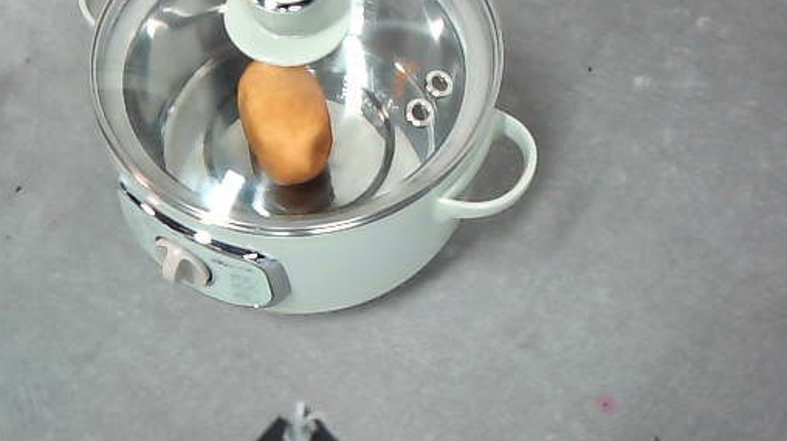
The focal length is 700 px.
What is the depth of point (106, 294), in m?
0.508
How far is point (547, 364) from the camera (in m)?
0.477
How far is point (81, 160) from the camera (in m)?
0.551
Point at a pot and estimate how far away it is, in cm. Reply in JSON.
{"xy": [307, 262], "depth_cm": 39.8}
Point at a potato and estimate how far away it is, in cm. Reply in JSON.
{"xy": [284, 123], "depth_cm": 42.9}
